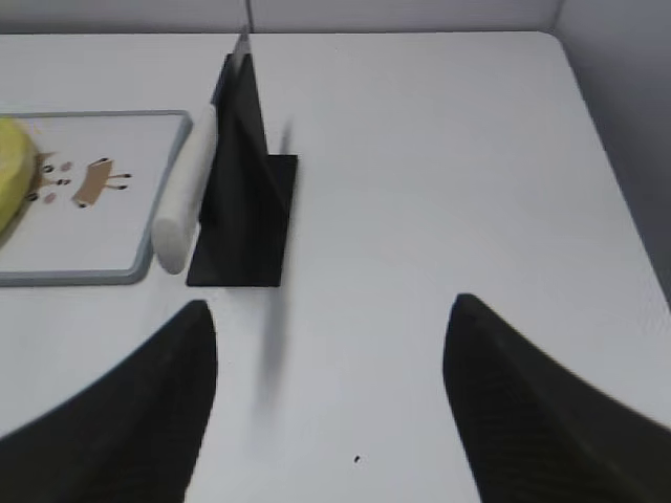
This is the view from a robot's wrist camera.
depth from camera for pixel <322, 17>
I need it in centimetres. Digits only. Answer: 66.5
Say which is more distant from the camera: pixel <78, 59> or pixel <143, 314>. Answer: pixel <78, 59>
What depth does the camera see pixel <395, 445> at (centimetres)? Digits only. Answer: 34.0
